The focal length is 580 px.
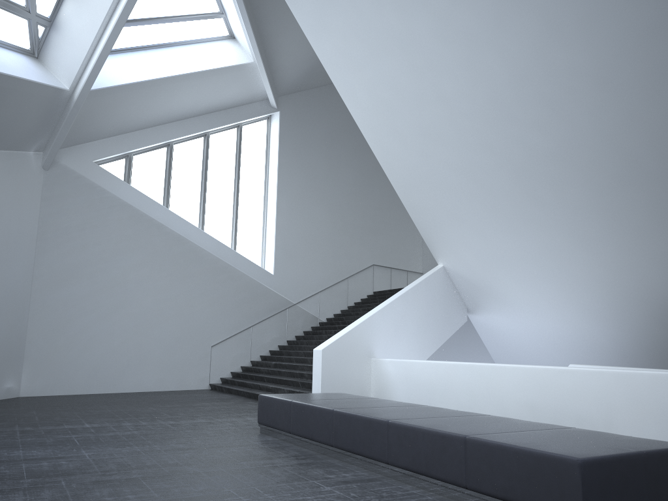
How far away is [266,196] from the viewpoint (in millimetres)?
20399

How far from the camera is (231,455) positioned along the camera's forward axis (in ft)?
22.7

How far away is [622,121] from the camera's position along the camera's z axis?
8.27 meters

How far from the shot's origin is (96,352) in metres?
15.1

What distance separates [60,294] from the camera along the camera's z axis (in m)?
14.6

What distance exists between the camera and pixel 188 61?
16.1m

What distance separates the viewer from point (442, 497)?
5165 millimetres

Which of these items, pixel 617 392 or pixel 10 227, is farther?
pixel 10 227

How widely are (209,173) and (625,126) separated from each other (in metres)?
13.5

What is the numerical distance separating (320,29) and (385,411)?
27.1ft

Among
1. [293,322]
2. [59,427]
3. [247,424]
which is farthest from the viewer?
[293,322]

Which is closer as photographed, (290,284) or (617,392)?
(617,392)

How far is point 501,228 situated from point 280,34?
9100 mm

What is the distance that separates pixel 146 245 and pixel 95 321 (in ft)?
8.28

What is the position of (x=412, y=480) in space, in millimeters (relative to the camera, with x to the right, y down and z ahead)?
(760, 2223, 5593)

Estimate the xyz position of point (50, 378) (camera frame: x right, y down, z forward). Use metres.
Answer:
(-6.96, 3.15, 14.20)

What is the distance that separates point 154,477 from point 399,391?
717 cm

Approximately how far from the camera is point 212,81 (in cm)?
1695

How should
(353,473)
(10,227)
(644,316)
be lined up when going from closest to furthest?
(353,473) → (644,316) → (10,227)

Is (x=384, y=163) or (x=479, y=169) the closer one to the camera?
(x=479, y=169)

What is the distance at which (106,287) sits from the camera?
50.6 ft

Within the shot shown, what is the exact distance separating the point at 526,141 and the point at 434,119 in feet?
6.80

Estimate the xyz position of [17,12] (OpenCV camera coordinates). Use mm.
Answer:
(-6280, -4728, 11471)
